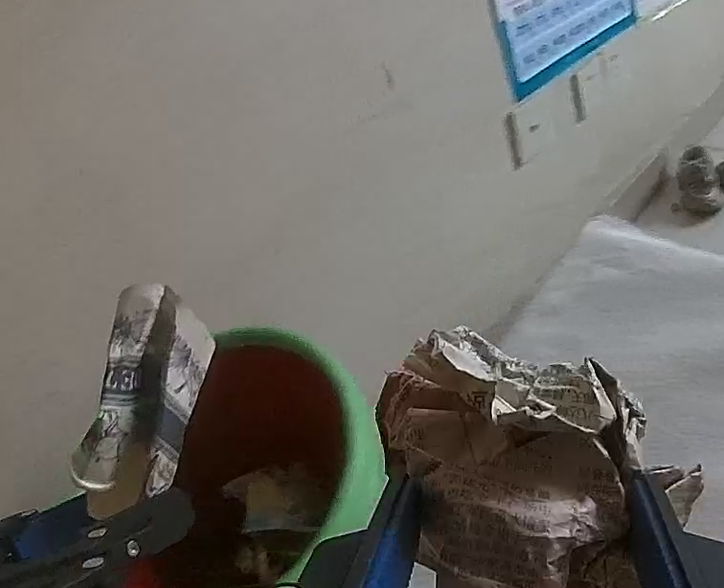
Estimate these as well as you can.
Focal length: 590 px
For this image, determine the depth of point (63, 160). Use cm. 43.6 cm
Please tell me whether point (104, 331) or point (403, 468) is farther from the camera. point (104, 331)
For this image, determine the depth of point (260, 225). Use cm. 58.4 cm
What's the range from the camera to point (399, 521) in cm? 10.1 cm
Estimate how far from the lens point (274, 169) is. Use cm. 57.3 cm
How far is it from point (63, 160) over to point (274, 169) in cm? 21.3 cm
Is point (56, 261) less than 100 cm out from the lens? Write 1 for yes and 0 for no. 1
Point (260, 225) and point (56, 261): distance in cm? 20.9 cm
